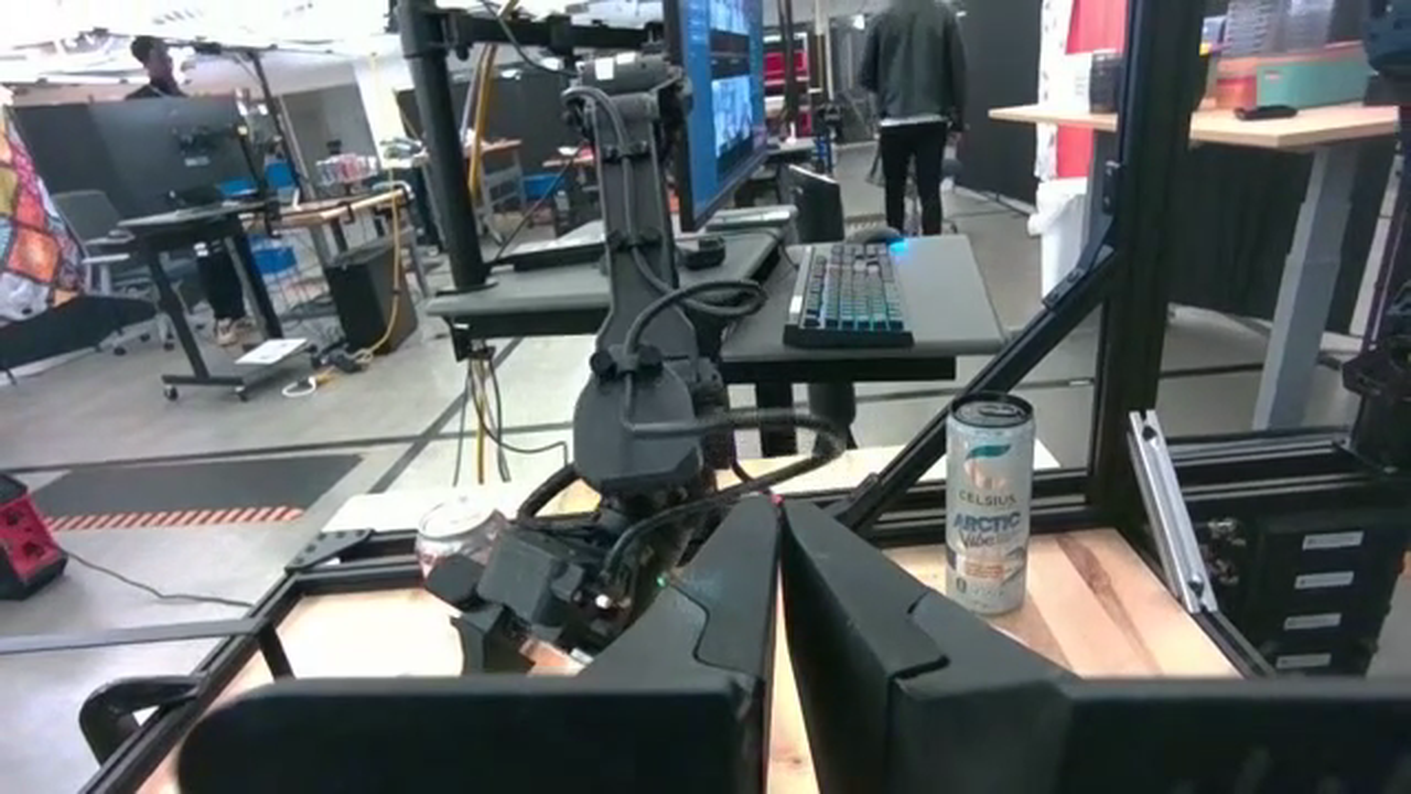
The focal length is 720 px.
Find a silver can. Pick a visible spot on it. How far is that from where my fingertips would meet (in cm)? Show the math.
Where the fingertips would meet: pixel (778, 528), depth ≈ 11.0 cm
Silver can: pixel (993, 417), depth ≈ 47.9 cm
Forward = object depth − fingertip depth = 47.9 − 11.0 = 36.9 cm
Right of the fingertips ≈ 17.9 cm
Down from the fingertips ≈ -1.0 cm
Total distance = √(forward² + right² + down²) = √(36.9² + 17.9² + (-1.0)²) = 41.0 cm
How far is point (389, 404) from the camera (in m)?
3.390
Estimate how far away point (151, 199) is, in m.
3.429
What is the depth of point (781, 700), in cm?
47.8
